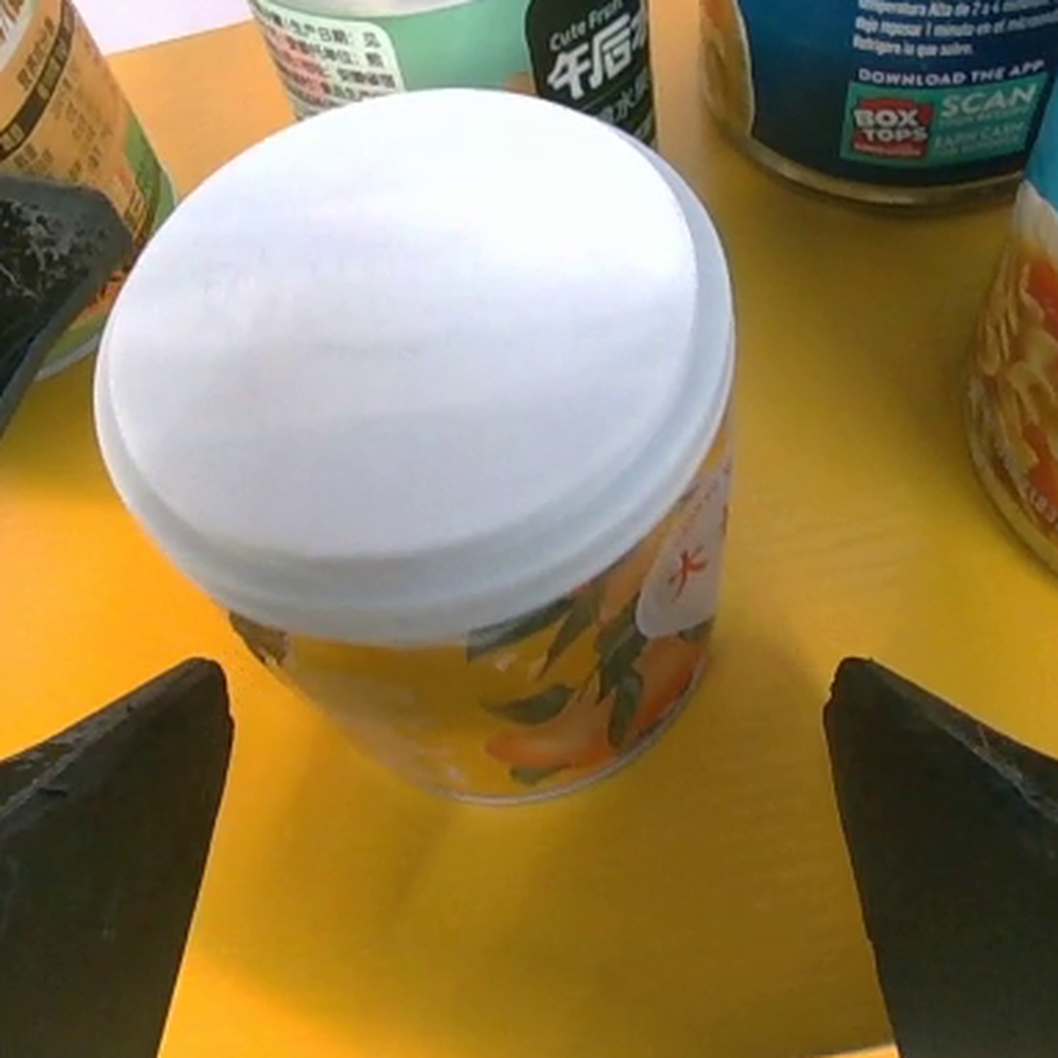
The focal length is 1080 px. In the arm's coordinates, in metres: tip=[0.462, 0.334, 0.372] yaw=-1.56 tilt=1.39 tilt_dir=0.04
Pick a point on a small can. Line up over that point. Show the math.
Small can: pixel (882, 31)
Spot straight below the gripper: (525, 679)
Offset right in the picture ≈ 0.060 m
Offset up in the picture ≈ 0.096 m
Picture right, in the arm's axes = (cos(yaw), sin(yaw)) = (cos(-1.56), sin(-1.56)) = (0.011, -1.000)
Picture up, in the arm's axes = (-sin(yaw), cos(yaw)) = (1.000, 0.011)
Move = offset right × picture right + offset up × picture up = 0.060 × (0.011, -1.000) + 0.096 × (1.000, 0.011) = (0.097, -0.059) m
Target = tip + move = (0.462, 0.334) + (0.097, -0.059) = (0.559, 0.275) m
Length of the move = √(0.097² + (-0.059)²) = 0.114 m
Already lined up (within 0.02 m)? 0.114 ≥ 0.02, so no
